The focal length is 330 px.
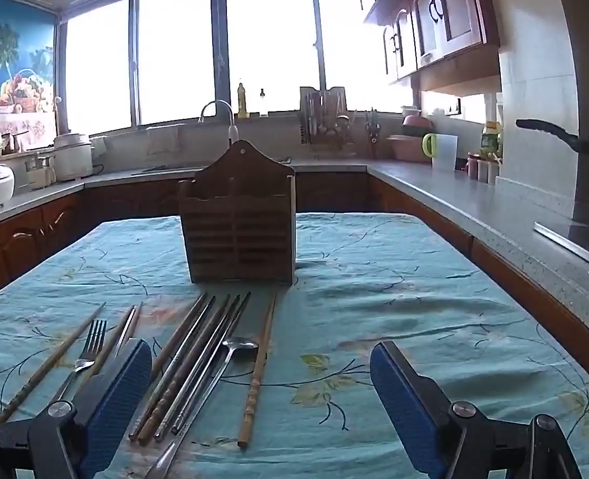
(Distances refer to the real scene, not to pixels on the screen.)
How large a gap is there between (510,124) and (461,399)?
88.1cm

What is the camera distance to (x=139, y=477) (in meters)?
0.14

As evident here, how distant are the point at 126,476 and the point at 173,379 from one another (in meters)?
0.10

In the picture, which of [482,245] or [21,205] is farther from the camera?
[21,205]

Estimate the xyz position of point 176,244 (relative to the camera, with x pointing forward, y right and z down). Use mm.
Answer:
(576, -218, 8)

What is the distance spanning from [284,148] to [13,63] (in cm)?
196.6

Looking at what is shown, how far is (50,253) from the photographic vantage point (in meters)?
1.15

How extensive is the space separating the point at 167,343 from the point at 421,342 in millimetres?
247

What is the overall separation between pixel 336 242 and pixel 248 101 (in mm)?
1610

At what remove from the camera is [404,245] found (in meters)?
0.54

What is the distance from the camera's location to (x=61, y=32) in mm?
1697

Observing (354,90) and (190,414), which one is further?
(354,90)

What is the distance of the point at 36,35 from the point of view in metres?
1.44

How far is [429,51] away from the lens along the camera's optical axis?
3.754ft

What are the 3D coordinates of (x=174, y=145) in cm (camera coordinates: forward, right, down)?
(187.7, -73.3, -59.6)

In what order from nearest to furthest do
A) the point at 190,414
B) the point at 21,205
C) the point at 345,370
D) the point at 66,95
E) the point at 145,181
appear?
1. the point at 190,414
2. the point at 345,370
3. the point at 21,205
4. the point at 145,181
5. the point at 66,95

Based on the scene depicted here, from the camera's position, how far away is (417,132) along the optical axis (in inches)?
65.74

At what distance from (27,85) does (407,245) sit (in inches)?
97.64

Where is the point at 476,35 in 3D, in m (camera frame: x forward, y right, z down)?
(0.749, 0.586, -0.636)

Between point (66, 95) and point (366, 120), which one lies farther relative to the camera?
point (66, 95)

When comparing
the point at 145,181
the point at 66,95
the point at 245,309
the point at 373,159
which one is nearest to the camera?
the point at 245,309

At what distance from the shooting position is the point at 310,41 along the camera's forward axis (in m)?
1.88

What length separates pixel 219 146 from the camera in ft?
6.16
